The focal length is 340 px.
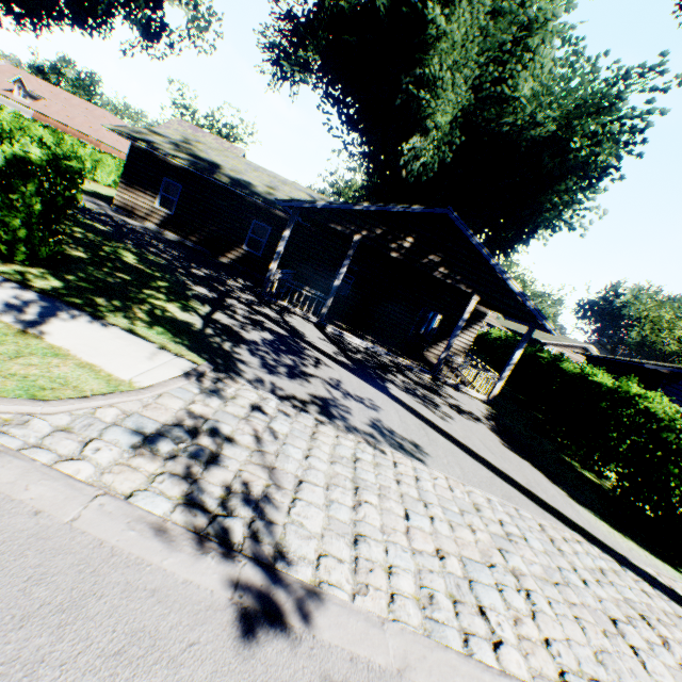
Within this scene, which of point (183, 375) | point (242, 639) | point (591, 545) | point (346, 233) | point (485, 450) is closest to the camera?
point (242, 639)

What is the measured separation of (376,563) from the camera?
346cm

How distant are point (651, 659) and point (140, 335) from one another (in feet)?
26.6

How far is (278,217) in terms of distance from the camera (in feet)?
57.5

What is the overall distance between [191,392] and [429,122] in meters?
21.7

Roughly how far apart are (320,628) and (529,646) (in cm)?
223

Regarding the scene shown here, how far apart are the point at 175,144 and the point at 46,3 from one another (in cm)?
1322

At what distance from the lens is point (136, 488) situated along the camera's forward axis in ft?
10.1

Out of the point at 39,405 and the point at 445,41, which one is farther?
the point at 445,41

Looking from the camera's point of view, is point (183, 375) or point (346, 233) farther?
point (346, 233)

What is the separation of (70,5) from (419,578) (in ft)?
115

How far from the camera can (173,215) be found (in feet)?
58.4

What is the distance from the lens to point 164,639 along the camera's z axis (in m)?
2.15

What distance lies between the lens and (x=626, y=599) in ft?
15.8

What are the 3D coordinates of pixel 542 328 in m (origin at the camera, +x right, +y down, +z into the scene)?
(7.80, -0.47, 13.17)

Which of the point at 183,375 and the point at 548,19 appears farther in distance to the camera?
the point at 548,19

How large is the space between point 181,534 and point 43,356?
294 cm

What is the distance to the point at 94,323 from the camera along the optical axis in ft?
17.7

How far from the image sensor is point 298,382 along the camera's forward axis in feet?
23.5

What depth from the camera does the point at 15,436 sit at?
3.03 meters

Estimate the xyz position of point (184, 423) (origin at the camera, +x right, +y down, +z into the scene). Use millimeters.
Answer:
(-1906, 1008, 4164)

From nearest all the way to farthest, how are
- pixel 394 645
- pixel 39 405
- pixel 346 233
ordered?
pixel 394 645 < pixel 39 405 < pixel 346 233

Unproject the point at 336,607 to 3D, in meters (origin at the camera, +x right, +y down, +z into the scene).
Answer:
(-0.04, 2.23, 2.85)
